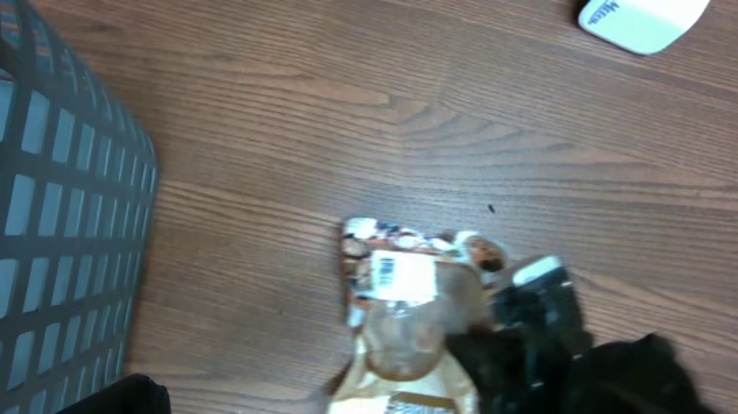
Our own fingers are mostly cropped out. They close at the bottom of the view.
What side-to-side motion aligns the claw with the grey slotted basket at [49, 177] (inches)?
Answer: 6.1 to the left
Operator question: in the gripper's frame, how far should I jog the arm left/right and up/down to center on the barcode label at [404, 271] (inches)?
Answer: 1.0 to the right and 4.8 down
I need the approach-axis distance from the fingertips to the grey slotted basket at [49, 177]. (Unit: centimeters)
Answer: 13.3
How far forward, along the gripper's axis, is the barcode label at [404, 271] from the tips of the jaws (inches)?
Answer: 10.9
